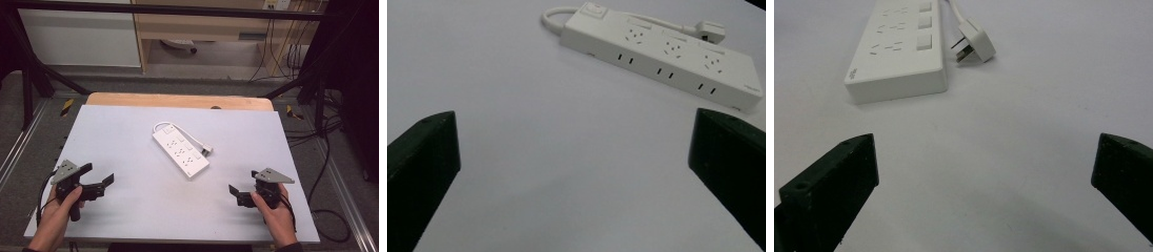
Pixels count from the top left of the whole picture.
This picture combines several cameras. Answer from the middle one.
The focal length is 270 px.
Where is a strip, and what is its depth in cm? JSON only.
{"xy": [661, 56], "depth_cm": 27.9}
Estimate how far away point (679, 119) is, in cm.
24.8
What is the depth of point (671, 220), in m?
0.173
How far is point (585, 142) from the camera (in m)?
0.210
